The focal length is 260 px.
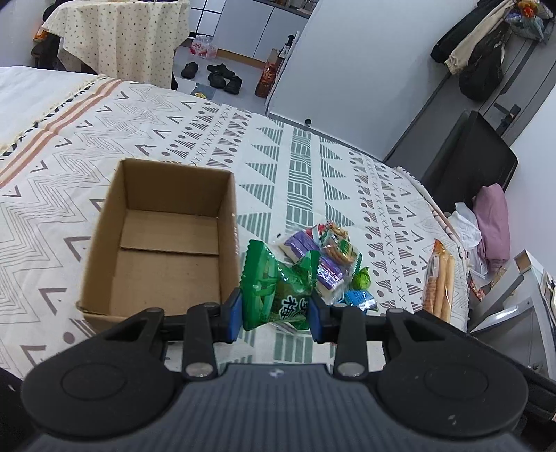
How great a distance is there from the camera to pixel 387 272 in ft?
1.579

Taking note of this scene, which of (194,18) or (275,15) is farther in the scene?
(194,18)

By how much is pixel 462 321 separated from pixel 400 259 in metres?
0.211

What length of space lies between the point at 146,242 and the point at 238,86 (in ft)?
5.972

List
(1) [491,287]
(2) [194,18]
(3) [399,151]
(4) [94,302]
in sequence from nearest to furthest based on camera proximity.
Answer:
(4) [94,302] → (1) [491,287] → (3) [399,151] → (2) [194,18]

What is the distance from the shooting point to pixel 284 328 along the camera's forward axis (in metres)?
0.331

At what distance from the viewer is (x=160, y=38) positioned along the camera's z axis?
0.661 meters

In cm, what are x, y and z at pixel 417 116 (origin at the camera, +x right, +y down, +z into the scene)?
(98.8, -80.6, 147.9)

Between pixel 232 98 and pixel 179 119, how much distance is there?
52.35 inches

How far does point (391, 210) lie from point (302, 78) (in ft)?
4.172

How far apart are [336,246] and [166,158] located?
1.141 feet

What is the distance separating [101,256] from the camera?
23.3cm

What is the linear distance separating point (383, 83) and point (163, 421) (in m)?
1.821

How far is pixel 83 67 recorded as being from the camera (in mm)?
634

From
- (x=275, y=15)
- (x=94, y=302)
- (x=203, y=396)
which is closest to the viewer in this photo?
(x=203, y=396)

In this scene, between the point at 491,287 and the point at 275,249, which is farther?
the point at 491,287

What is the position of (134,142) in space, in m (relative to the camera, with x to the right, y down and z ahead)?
(-0.288, -0.183, 0.449)

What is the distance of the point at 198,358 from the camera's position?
0.212ft

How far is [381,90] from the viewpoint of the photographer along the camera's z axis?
4.632 feet

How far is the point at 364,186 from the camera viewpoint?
2.127ft

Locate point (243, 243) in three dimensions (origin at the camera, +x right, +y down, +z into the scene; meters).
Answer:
(-0.050, 0.017, 0.395)

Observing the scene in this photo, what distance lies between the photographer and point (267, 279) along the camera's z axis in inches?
5.26

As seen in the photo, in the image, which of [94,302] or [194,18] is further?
[194,18]
